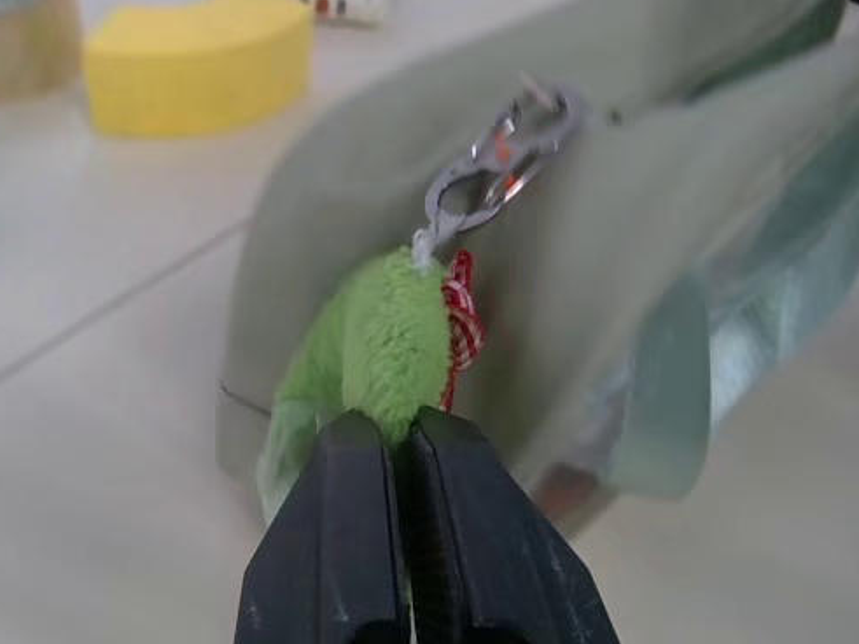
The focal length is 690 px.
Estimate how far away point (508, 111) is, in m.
0.114
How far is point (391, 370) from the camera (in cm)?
9.5
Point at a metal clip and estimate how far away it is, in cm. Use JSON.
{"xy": [515, 149], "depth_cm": 11.4}
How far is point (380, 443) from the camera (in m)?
0.081
